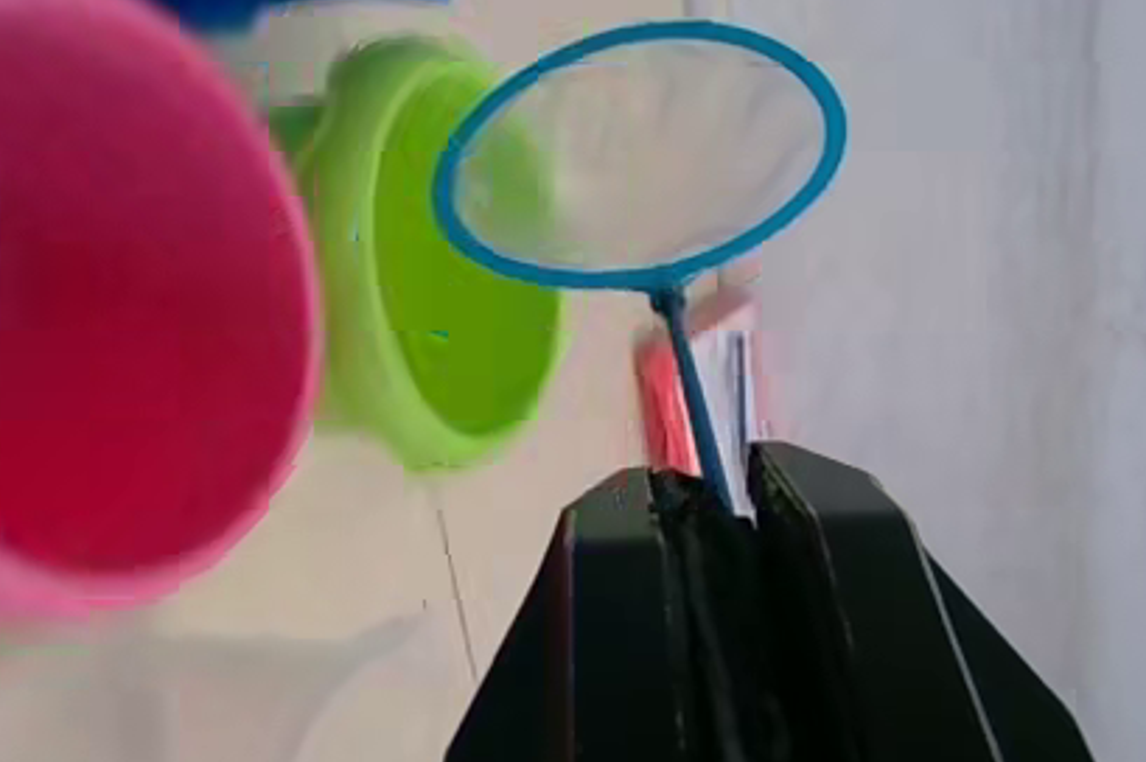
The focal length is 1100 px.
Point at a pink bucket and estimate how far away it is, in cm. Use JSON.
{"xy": [152, 158], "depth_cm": 21.5}
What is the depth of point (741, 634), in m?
0.07
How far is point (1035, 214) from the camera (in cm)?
71.3
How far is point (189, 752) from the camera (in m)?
0.24
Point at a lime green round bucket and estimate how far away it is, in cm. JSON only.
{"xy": [474, 368], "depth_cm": 32.3}
